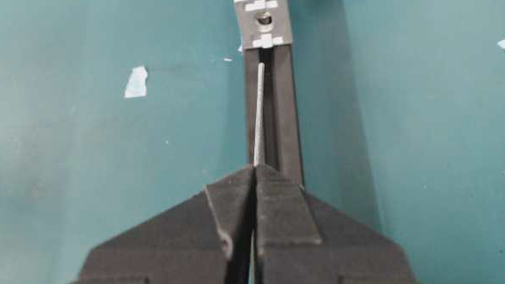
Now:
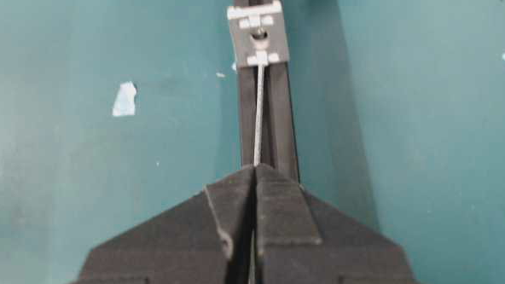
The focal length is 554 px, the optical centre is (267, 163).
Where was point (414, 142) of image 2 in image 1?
[412, 124]
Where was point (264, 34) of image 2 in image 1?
[269, 18]
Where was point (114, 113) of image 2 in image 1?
[127, 95]
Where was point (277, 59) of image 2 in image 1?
[281, 41]
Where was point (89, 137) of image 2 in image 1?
[102, 118]
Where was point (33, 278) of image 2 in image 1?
[48, 248]
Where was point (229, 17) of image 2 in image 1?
[236, 1]
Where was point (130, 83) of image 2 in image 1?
[142, 67]
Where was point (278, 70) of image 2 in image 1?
[282, 51]
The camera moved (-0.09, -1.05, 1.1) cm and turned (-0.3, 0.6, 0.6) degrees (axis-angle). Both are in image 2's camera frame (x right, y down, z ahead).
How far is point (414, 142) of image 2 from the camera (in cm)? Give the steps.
In image 1: (412, 124)
Lens distortion: small
With the camera's turn undone = (412, 124) rotated by (0.3, -0.6, -0.6) degrees = (405, 120)
Disparity in y = 120 - 142 = -22 px
Pixels from centre = 120 - 163 = -43 px
Depth = (focal length × move down - pixels from centre × move ahead) / disparity = (554 × (-1.05) - (-43) × 1.1) / (-22) = (-581.7 - (-47.3)) / (-22) = -534.4 / (-22) = 24.3 cm
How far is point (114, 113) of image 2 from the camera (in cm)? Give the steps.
In image 1: (127, 95)
Lens distortion: small
With the camera's turn undone = (127, 95) rotated by (0.3, -0.6, -0.6) degrees = (120, 93)
Disparity in y = 93 - 113 = -20 px
Pixels from centre = 93 - 163 = -70 px
Depth = (focal length × move down - pixels from centre × move ahead) / disparity = (554 × (-1.05) - (-70) × 1.1) / (-20) = (-581.7 - (-77)) / (-20) = -504.7 / (-20) = 25.2 cm
